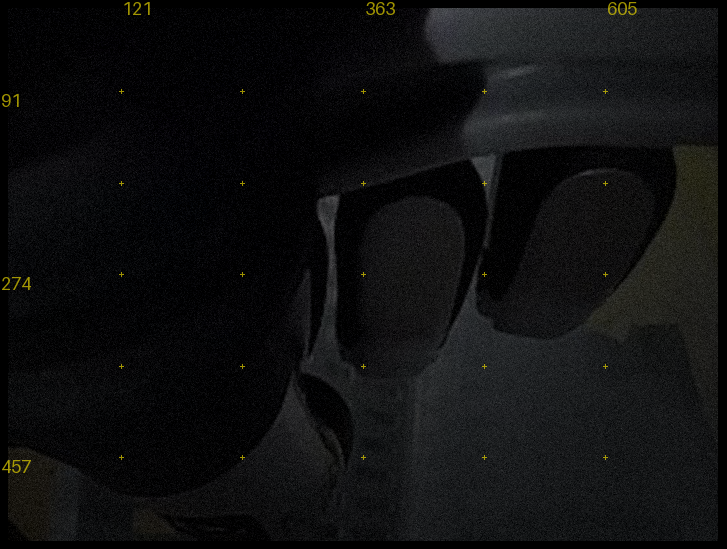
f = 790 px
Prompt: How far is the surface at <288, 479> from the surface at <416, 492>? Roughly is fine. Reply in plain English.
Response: Between the surface at <288, 479> and the surface at <416, 492>, the distance is 10 inches.

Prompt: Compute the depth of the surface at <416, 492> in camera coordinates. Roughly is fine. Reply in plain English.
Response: From the lens, the surface at <416, 492> is about 14 inches away.

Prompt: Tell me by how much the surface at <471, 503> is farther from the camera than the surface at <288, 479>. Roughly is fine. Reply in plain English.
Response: The front-to-back separation from the surface at <288, 479> back to the surface at <471, 503> is 10 inches.

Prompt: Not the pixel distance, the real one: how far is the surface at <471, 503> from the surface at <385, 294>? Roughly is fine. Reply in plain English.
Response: The surface at <471, 503> and the surface at <385, 294> are 10 inches apart.

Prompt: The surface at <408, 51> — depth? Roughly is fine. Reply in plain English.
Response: The distance from the camera to the surface at <408, 51> is 3 inches.

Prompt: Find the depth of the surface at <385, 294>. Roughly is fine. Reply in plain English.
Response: The surface at <385, 294> is at a depth of 4 inches.

